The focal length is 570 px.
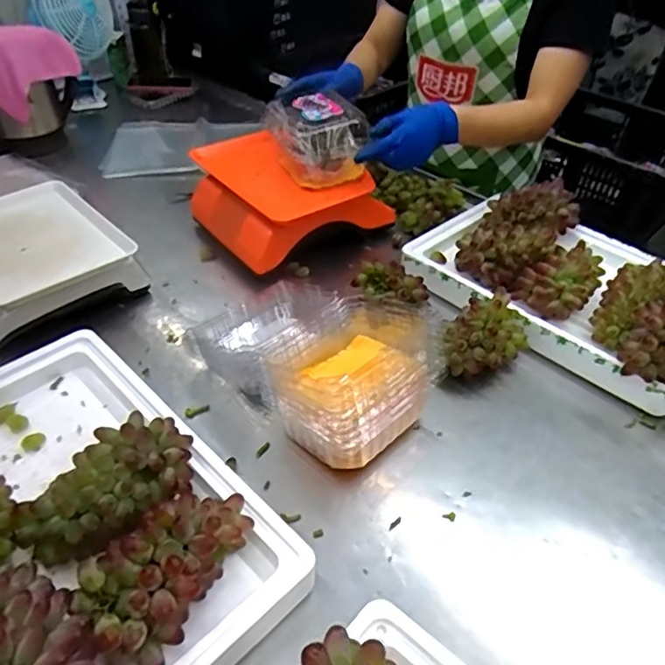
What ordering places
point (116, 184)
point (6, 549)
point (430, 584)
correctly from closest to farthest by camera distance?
point (6, 549) → point (430, 584) → point (116, 184)

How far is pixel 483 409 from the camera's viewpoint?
2.429 ft

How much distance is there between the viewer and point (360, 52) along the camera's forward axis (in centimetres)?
111.7

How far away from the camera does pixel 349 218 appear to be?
0.961 metres

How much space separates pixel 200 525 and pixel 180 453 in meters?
0.075

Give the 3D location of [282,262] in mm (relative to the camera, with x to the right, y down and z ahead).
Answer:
(-82, -113, 935)

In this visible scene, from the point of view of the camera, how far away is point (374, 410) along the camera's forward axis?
23.58 inches

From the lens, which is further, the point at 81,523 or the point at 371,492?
the point at 371,492

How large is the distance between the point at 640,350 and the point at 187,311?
0.620m

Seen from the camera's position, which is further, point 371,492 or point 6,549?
point 371,492

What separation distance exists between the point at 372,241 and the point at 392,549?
577 millimetres

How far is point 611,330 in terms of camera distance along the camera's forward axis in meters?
0.784

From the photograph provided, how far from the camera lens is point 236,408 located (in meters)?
0.724

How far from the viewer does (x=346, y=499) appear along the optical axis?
0.641 metres

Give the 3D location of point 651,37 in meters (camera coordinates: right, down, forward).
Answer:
(1.091, -1.010, 1.962)

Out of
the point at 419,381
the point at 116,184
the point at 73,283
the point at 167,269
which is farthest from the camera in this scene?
the point at 116,184

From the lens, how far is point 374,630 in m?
0.489

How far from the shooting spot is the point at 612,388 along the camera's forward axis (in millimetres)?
736

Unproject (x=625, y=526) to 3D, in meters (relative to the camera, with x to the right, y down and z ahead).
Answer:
(0.316, 0.209, 0.620)

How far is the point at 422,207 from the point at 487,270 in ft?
0.676

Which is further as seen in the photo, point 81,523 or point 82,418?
point 82,418

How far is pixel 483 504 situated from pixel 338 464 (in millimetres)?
167

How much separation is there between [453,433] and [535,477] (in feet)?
0.344
